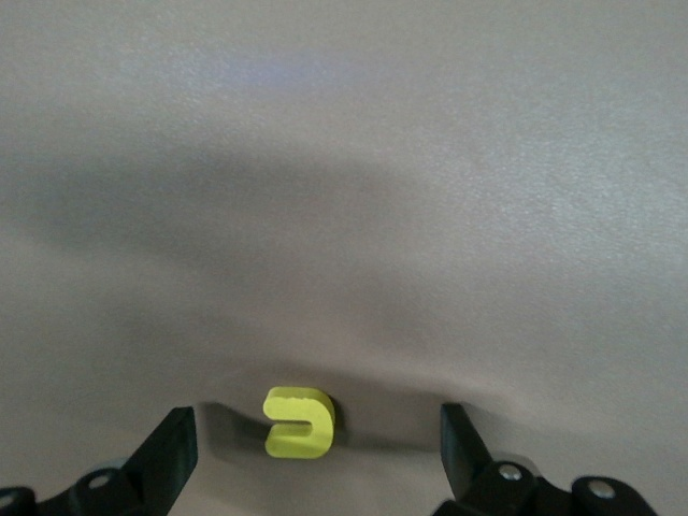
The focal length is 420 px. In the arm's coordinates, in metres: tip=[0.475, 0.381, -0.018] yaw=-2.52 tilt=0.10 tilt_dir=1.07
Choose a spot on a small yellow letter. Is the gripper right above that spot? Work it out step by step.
Small yellow letter: pixel (299, 421)
Where the gripper would land: (318, 411)
Error right in the image ≈ -0.005 m
Error up in the image ≈ 0.005 m, after correcting for the viewing angle (in raw pixels, the point is below the landing spot)
Image right, in the arm's axes = (cos(yaw), sin(yaw)) = (cos(-2.52), sin(-2.52)) = (-0.813, -0.582)
Image up, in the arm's axes = (-sin(yaw), cos(yaw)) = (0.582, -0.813)
Move = error right × image right + error up × image up = -0.005 × (-0.813, -0.582) + 0.005 × (0.582, -0.813) = (0.007, -0.001) m
Target = tip + move = (0.475, 0.381) + (0.007, -0.001) = (0.482, 0.380) m
Length of the move = √(0.007² + (-0.001)²) = 0.007 m
Lined up (within 0.02 m)? 0.007 < 0.02, so yes
